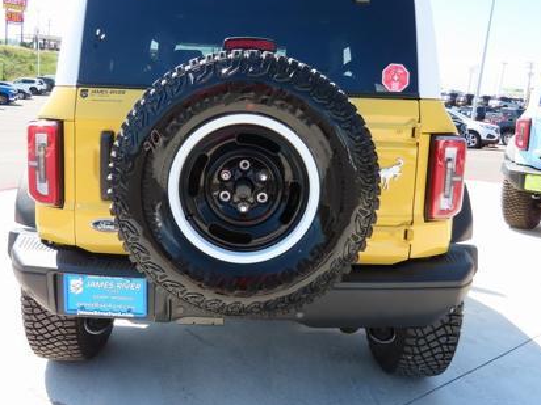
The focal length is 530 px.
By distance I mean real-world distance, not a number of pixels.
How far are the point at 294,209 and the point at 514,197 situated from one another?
16.7 feet

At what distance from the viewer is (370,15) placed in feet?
7.60

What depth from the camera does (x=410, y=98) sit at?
7.44 ft

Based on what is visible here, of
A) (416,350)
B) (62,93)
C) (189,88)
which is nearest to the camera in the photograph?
(189,88)

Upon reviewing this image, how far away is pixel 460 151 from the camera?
90.1 inches

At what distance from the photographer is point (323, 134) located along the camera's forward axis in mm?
1858

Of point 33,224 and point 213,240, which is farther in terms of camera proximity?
point 33,224

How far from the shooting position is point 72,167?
2.16m

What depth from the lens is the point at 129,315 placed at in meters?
2.16

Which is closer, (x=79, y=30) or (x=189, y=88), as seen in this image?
(x=189, y=88)

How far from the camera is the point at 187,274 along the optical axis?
1880 millimetres

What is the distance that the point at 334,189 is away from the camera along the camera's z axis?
6.25 ft

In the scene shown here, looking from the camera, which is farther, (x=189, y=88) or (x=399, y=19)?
(x=399, y=19)

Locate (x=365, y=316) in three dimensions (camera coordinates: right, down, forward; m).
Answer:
(0.39, 0.47, 2.25)

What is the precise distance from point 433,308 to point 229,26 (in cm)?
151

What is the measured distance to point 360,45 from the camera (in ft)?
7.63

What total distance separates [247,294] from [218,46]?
118 centimetres

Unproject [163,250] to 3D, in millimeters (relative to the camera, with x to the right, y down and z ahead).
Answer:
(-384, 173, 1881)

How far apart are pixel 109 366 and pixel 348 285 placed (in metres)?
1.54

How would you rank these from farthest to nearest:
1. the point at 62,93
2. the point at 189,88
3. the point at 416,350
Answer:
the point at 416,350 → the point at 62,93 → the point at 189,88

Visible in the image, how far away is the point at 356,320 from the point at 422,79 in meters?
1.07

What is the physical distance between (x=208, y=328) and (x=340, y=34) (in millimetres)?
2055

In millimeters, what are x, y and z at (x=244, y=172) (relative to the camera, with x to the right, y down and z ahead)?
(-94, -111, 1917)
